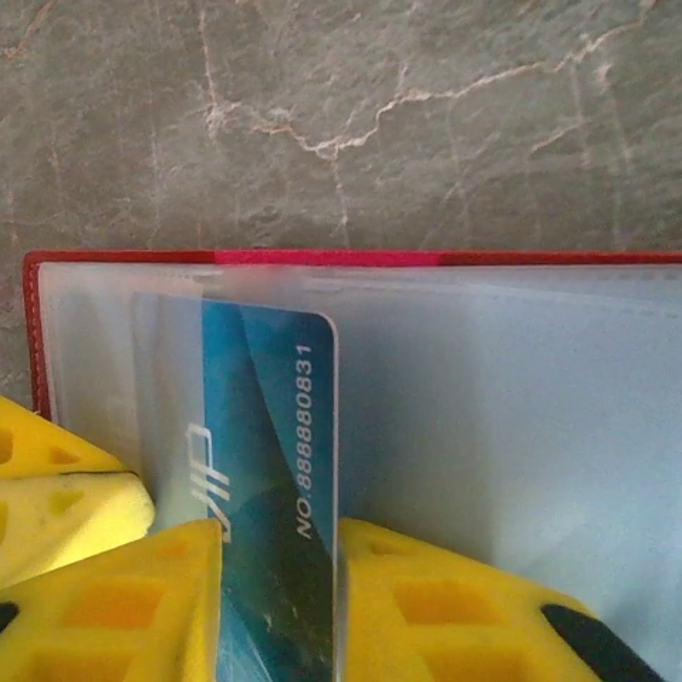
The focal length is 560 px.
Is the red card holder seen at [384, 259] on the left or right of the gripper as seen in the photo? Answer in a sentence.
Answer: I'm going with right.
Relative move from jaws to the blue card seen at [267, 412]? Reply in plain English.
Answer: 0.1 inches left, 1.1 inches up and 0.1 inches back, relative to the hand.
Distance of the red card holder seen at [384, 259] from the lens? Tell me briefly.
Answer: About 3.4 inches from the camera.
